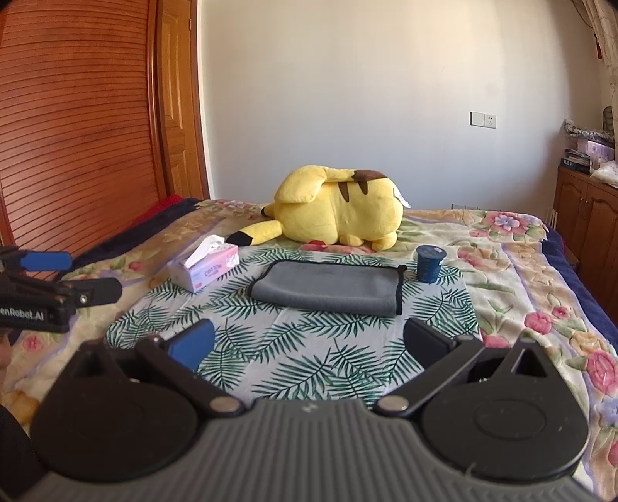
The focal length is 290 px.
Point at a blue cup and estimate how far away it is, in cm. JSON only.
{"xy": [430, 258], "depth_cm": 55.2}
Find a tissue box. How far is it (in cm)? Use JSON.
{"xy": [192, 270], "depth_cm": 55.5}
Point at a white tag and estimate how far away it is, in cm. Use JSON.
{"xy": [396, 192], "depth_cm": 76.4}
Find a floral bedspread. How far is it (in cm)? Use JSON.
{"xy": [518, 295], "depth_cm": 52.8}
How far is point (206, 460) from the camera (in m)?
0.04
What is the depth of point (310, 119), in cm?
166.3
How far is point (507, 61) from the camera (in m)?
1.10
